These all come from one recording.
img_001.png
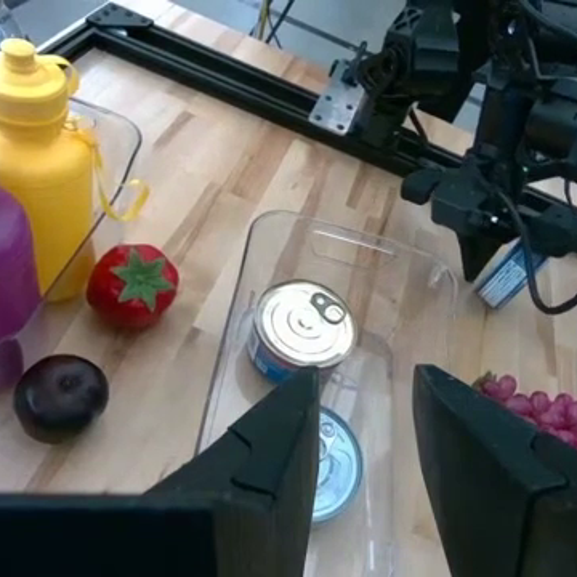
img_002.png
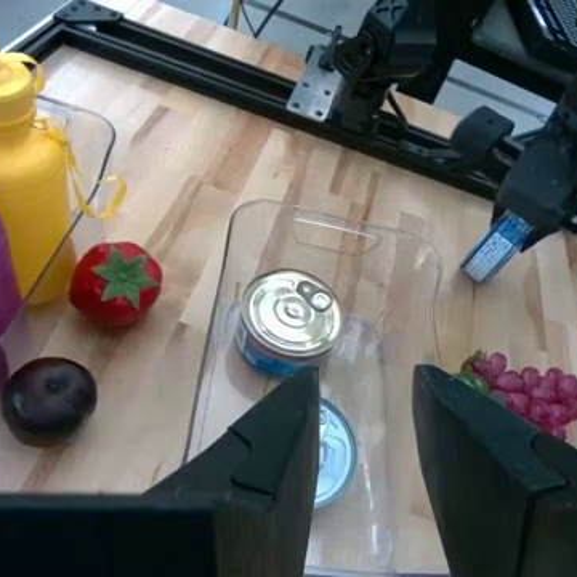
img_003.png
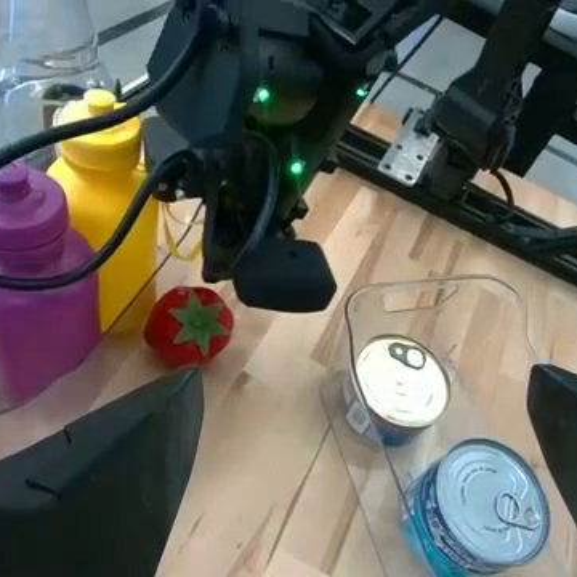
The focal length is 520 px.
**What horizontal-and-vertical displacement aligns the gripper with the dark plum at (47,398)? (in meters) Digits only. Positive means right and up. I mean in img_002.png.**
-0.182, -0.115

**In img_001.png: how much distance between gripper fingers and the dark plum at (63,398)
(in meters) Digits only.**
0.279

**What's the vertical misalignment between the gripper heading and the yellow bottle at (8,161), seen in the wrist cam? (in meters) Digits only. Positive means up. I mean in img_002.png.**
0.025

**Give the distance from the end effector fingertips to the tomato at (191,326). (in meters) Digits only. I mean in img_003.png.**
0.298

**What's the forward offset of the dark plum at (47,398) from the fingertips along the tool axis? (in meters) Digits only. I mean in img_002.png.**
0.182

